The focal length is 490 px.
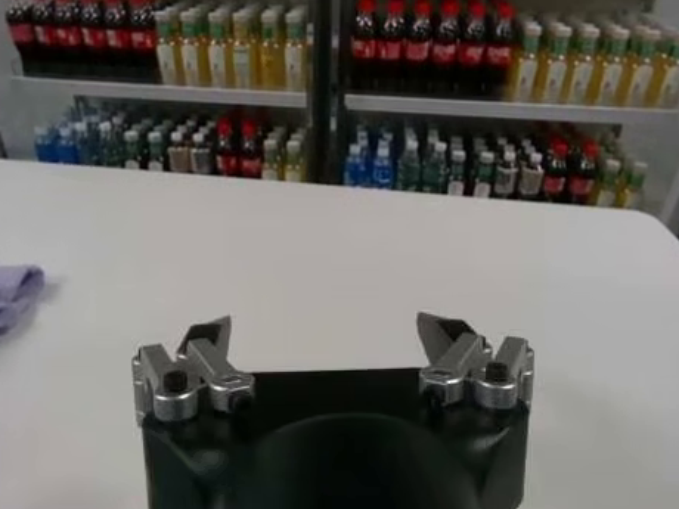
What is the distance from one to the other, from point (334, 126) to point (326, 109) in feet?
0.166

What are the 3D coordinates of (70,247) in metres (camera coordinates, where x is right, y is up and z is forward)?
(-0.273, 0.007, 0.491)

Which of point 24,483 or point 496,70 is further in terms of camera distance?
point 496,70

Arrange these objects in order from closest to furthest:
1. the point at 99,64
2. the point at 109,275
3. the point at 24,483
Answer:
the point at 24,483
the point at 109,275
the point at 99,64

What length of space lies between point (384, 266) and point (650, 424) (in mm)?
246

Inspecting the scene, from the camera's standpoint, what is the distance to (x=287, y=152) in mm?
1467

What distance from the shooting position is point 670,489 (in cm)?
28.3

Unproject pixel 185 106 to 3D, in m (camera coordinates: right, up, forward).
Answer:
(-0.524, 0.501, 1.653)

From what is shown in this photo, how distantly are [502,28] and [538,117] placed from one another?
25.1 cm

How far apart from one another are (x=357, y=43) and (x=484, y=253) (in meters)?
0.987

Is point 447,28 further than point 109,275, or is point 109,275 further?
point 447,28

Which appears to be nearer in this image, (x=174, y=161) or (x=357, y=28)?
(x=357, y=28)

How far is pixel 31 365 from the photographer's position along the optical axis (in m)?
0.352

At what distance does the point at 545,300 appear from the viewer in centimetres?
43.8

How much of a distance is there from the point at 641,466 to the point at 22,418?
0.389m

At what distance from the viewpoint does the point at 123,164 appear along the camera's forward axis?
1.530 meters

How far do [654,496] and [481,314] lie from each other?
0.174 m

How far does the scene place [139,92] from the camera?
1383 mm

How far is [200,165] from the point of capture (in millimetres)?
1493

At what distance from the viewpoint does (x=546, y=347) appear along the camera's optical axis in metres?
0.386

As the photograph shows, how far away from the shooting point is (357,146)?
1455 mm

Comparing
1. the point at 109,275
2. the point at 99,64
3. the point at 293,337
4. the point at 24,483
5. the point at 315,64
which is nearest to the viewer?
the point at 24,483

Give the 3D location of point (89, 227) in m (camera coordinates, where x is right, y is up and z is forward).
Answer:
(-0.270, 0.029, 0.525)
